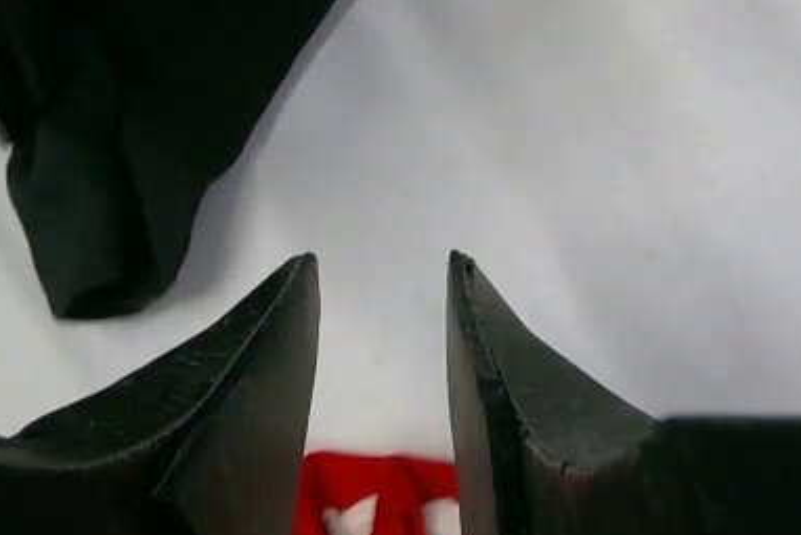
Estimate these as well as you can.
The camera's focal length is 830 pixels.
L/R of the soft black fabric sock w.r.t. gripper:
left
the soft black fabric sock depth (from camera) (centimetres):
25.1
